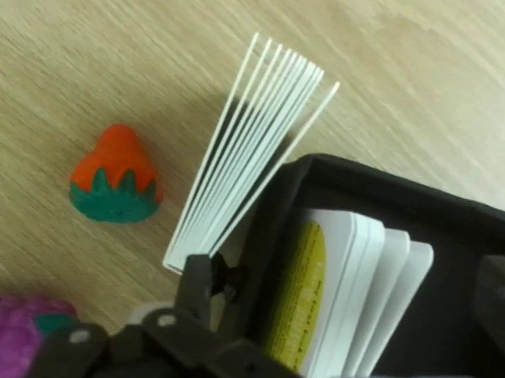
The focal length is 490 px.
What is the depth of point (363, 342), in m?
0.168
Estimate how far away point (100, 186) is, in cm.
22.1
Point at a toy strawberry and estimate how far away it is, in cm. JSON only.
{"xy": [116, 177], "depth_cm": 22.0}
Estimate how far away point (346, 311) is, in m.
0.167
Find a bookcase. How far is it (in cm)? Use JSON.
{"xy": [463, 215], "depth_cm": 24.0}
